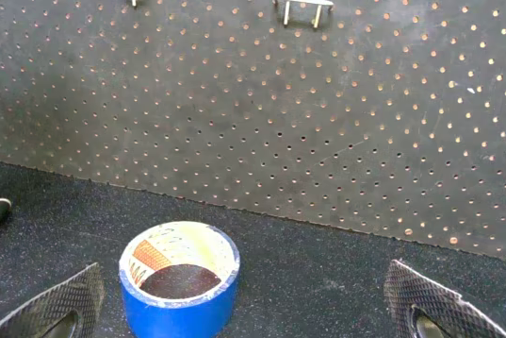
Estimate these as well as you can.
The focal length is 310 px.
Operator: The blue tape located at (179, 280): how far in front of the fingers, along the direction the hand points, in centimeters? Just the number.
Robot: 12.3
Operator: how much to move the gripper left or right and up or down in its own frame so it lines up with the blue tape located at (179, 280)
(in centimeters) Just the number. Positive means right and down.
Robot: -6.2, 14.4
